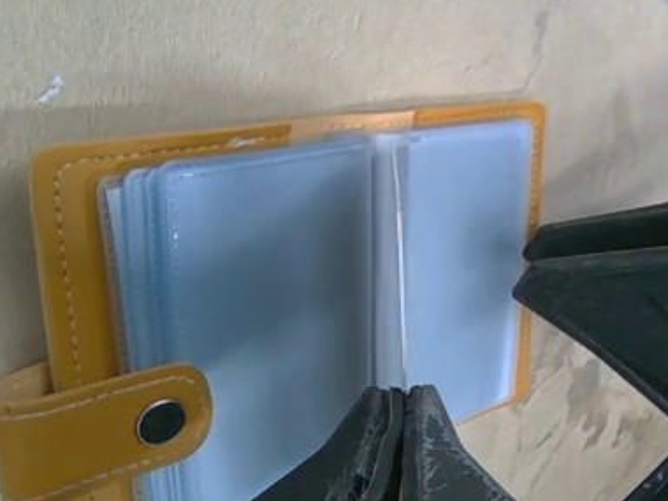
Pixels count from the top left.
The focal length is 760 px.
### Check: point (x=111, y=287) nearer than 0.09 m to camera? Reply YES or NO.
NO

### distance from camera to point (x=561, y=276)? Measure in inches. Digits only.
7.9

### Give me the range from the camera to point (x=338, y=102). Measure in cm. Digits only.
19.0

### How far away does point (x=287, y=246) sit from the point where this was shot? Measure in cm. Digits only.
17.5

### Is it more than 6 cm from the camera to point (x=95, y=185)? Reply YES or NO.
YES

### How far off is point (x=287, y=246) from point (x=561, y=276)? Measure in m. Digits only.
0.077

